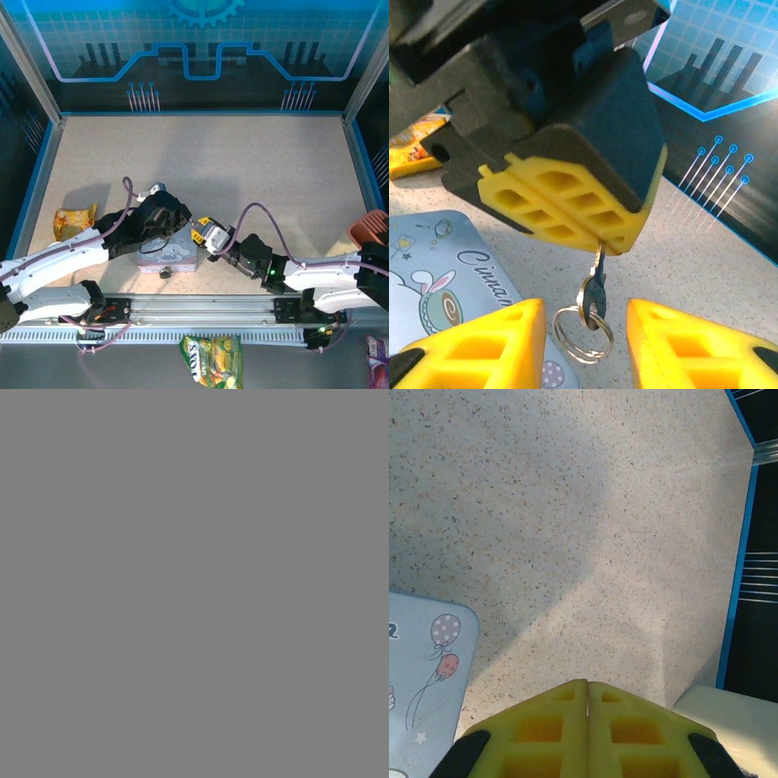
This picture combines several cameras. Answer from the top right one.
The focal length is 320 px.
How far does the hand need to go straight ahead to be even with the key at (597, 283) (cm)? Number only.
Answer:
1.4
